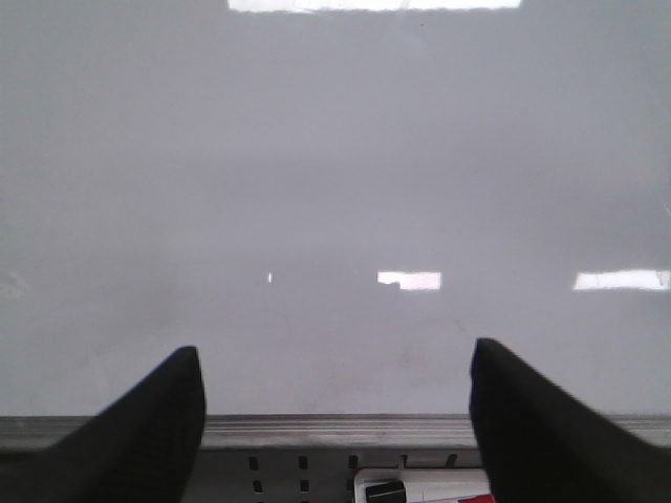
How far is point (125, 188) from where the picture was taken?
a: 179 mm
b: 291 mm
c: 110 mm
b: 291 mm

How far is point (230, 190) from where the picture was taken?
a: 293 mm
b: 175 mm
a: 293 mm

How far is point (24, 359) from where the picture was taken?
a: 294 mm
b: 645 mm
a: 294 mm

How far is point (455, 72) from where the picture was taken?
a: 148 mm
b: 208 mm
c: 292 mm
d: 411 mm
c: 292 mm

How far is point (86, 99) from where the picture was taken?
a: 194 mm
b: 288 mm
b: 288 mm

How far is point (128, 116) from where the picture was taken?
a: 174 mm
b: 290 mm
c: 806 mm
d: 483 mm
b: 290 mm

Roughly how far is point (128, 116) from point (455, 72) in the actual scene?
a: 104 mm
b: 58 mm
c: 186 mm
c: 186 mm

